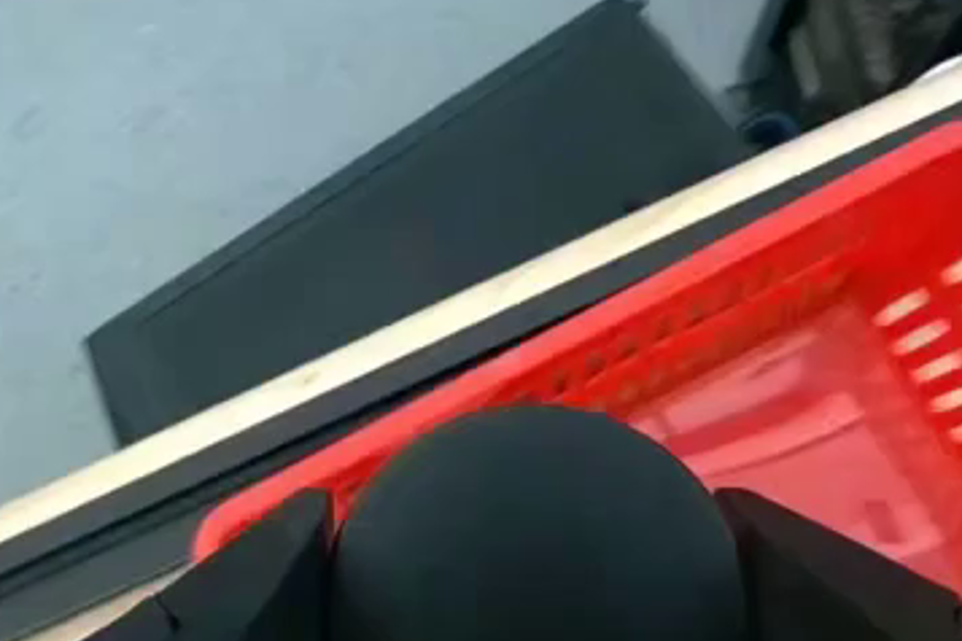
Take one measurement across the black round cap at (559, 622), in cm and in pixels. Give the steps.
Real size ≈ 4.3 cm
Opposite edges: (328, 629), (746, 618)
Size in the image = √((746 - 328)² + (629 - 618)²) = 418 px
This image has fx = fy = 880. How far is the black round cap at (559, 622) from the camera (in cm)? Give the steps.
Depth = focal length · real size / size in the image = 880 · 4.3 / 418 = 9.1 cm
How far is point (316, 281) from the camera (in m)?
0.584
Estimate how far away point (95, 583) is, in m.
0.190
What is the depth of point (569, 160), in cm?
57.8
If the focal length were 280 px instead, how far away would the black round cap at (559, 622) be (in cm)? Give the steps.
Depth = focal length · real size / size in the image = 280 · 4.3 / 418 = 2.9 cm
